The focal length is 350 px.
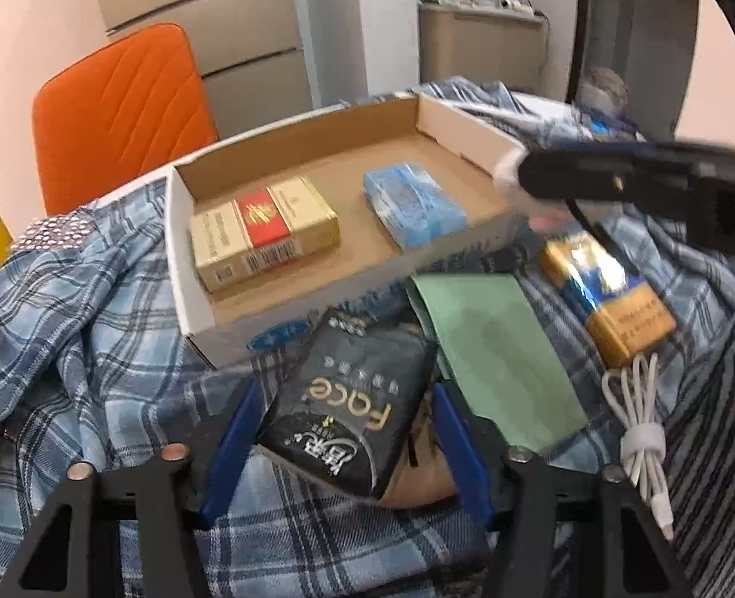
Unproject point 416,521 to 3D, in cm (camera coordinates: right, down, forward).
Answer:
(2.1, 8.7, 11.4)

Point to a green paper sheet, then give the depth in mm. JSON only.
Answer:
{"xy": [497, 365], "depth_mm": 140}

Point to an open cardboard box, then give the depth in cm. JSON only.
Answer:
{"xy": [244, 162], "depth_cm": 26.0}

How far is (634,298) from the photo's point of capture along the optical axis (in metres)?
0.152

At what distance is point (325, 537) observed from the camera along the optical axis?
0.112 m

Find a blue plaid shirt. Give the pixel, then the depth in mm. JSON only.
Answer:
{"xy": [64, 314], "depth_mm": 157}

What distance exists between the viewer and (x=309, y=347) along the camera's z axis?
0.405ft

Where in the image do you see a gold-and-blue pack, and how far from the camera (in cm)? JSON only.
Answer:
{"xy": [609, 303], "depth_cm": 15.5}

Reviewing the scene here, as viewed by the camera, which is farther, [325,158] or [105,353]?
[325,158]

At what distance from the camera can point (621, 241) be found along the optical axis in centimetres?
20.7

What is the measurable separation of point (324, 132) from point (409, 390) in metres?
0.245

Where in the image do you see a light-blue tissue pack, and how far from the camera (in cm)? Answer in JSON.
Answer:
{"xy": [412, 204], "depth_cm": 19.8}

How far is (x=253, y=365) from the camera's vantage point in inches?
5.91

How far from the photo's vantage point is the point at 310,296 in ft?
0.468

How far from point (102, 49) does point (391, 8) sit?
0.968 meters

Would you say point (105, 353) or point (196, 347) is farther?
point (105, 353)

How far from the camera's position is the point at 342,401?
110 millimetres

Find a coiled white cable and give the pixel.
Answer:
(637,426)

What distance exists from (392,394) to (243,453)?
5.2 cm

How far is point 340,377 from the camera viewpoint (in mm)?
115

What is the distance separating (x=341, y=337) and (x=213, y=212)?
14.3 centimetres

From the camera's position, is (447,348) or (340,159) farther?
(340,159)

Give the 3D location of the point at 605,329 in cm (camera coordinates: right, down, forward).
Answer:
(12.6, 1.6, 15.0)
